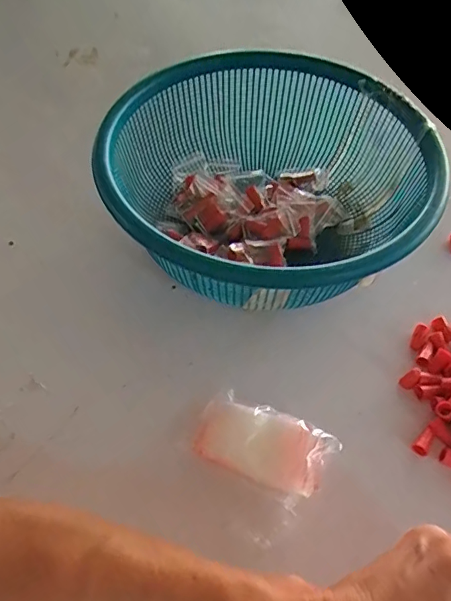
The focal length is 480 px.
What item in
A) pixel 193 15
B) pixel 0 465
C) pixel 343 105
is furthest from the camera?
pixel 193 15

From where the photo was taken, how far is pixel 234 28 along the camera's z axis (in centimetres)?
97.2

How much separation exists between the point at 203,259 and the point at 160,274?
139 mm

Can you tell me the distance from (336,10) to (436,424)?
3.240 feet

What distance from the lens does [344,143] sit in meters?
0.51

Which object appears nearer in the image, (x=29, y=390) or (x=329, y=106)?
(x=29, y=390)

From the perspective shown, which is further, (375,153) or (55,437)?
(375,153)

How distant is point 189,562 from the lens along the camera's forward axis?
0.860ft

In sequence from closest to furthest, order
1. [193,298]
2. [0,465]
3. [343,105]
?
1. [0,465]
2. [193,298]
3. [343,105]

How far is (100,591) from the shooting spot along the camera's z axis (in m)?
0.25

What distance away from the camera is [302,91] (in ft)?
1.67

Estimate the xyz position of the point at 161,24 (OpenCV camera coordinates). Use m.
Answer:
(-0.114, -0.495, 0.853)

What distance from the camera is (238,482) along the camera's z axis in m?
0.34

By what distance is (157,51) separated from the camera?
89.0 cm

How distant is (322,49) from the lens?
1.05 meters

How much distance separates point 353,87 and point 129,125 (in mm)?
229

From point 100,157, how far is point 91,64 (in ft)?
1.43

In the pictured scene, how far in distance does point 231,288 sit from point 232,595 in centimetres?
20.1

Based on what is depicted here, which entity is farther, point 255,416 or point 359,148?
point 359,148

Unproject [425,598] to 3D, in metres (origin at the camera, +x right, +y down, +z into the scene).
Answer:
(0.099, 0.148, 0.241)

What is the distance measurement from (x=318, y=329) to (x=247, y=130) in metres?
0.23

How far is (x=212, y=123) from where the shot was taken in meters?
0.51

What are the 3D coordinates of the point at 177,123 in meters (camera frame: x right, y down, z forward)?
(-0.050, -0.182, 0.490)
